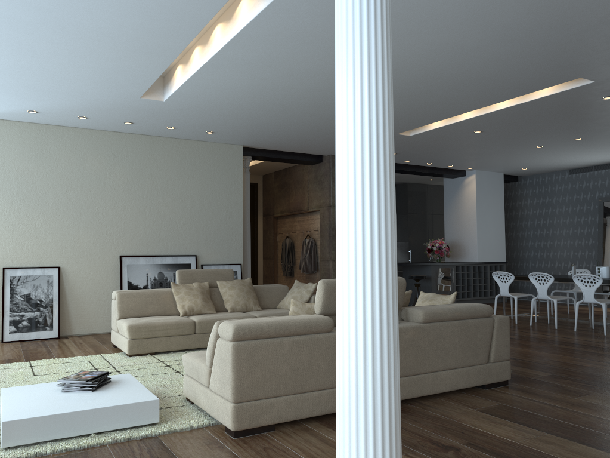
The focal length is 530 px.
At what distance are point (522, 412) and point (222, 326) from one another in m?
2.20

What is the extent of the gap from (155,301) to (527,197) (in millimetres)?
9689

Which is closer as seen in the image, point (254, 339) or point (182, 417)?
point (254, 339)

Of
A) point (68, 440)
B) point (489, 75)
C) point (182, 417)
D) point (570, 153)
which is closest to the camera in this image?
point (68, 440)

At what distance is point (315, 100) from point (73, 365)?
4.00m

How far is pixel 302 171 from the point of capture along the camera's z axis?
35.4 feet

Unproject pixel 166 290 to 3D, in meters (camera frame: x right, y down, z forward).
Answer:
(-1.76, 0.78, 6.70)

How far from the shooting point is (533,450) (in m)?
3.02

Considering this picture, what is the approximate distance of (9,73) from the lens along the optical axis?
5411 mm

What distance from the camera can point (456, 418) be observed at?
361 centimetres

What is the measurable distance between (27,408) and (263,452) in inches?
59.8

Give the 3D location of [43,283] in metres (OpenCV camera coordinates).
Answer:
(-3.61, 0.75, 7.32)

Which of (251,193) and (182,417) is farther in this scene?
(251,193)

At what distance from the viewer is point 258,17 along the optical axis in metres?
4.17

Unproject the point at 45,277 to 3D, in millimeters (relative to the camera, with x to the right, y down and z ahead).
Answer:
(-3611, 671, 7344)

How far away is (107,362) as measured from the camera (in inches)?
218

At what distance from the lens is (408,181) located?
13694mm

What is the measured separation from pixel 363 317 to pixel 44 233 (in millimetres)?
7088

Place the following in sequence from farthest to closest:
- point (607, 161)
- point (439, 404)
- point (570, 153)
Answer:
point (607, 161) > point (570, 153) > point (439, 404)

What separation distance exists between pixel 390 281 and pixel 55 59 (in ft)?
15.6

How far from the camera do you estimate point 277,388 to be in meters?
3.39

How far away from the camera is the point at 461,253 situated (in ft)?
39.9

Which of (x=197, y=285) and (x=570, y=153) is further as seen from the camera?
(x=570, y=153)
